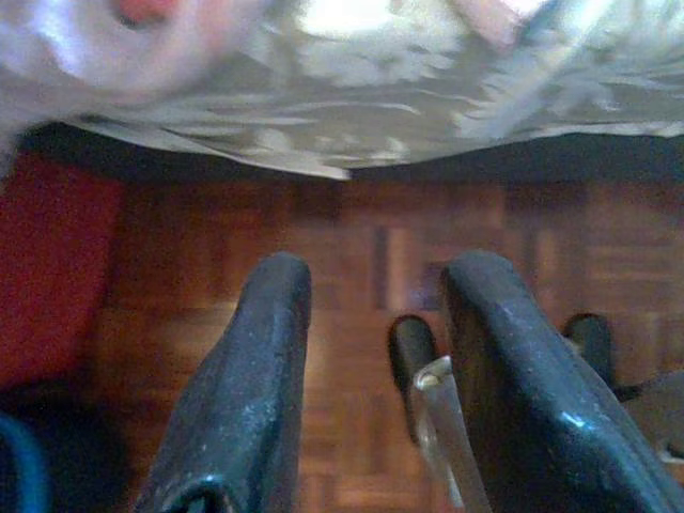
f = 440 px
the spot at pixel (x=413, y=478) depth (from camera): 25.7 inches
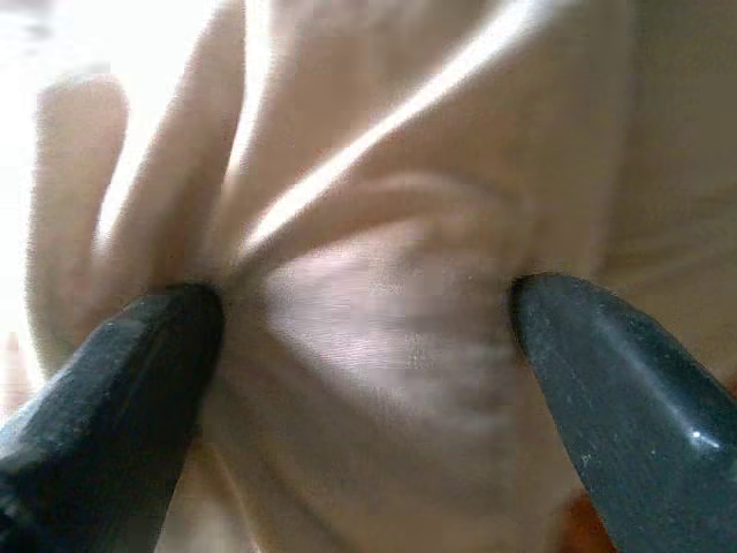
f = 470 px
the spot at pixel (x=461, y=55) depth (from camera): 3.3 inches
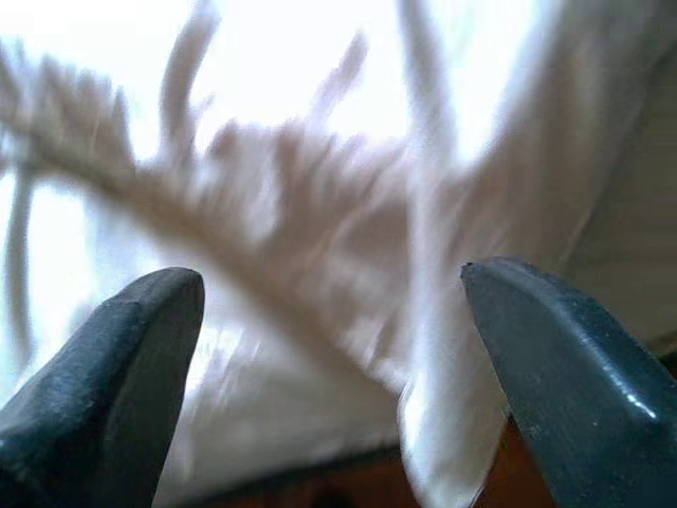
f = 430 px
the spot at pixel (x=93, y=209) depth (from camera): 7.8 inches
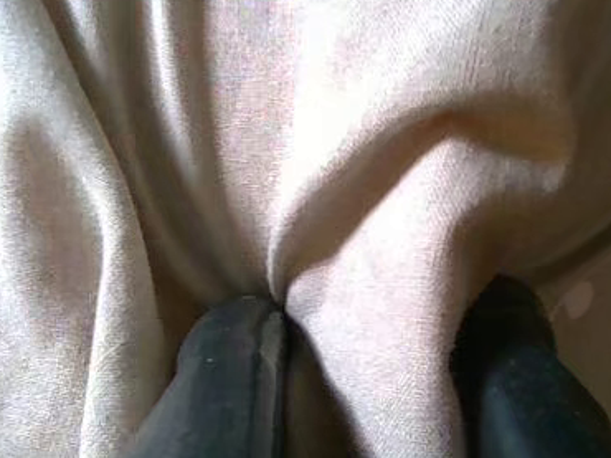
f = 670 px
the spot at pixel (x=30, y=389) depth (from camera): 3.4 inches
